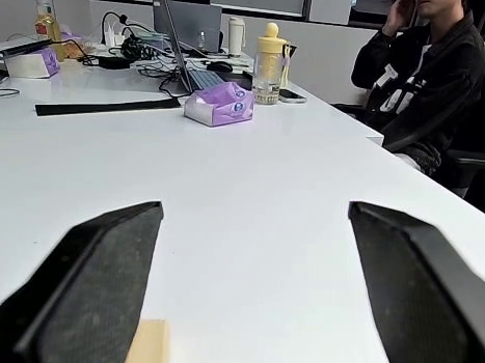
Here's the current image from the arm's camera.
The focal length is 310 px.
Question: Does the bottle at (268, 64) span more than 48 mm in width?
Answer: yep

Question: Looking through the camera, how would the bottle at (268, 64) have to move, left/right, up/down and forward/back, to end up at the laptop at (196, 82)? (Unit: mm)
Answer: left 202 mm, down 0 mm, forward 123 mm

